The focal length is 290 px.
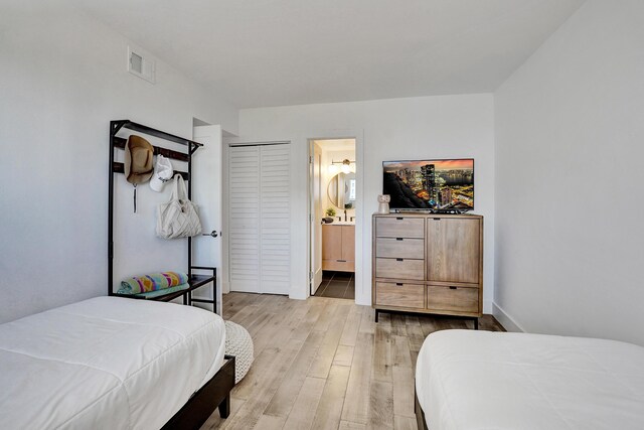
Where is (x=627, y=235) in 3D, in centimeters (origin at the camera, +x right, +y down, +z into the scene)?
(151, 10, 144)

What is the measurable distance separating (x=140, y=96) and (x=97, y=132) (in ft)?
1.70

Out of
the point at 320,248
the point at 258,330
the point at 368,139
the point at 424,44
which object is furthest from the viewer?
the point at 320,248

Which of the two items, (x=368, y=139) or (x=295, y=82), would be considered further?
(x=368, y=139)

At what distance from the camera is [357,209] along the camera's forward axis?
3.52 m

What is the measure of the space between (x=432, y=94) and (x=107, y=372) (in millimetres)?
3547

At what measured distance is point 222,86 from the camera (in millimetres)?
3061

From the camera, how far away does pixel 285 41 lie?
2.21 meters

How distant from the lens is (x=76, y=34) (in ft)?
6.04

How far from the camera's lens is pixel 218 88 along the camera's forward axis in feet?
10.2

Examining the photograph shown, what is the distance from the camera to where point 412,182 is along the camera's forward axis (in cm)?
333

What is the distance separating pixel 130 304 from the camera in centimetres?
165

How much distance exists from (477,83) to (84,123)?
133 inches

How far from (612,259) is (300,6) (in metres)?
2.29

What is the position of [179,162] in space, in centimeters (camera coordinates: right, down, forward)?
(-136, -50, 278)

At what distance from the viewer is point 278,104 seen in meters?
3.63

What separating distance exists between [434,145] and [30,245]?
3502 millimetres

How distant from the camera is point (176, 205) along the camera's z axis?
2.49 m

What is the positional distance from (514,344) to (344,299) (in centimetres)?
270

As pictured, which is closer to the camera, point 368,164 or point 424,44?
point 424,44

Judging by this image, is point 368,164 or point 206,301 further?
point 368,164

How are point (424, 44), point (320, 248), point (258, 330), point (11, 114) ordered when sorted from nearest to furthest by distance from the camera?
point (11, 114) < point (424, 44) < point (258, 330) < point (320, 248)

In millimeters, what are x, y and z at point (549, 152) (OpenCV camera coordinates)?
(1648, -451, 2098)
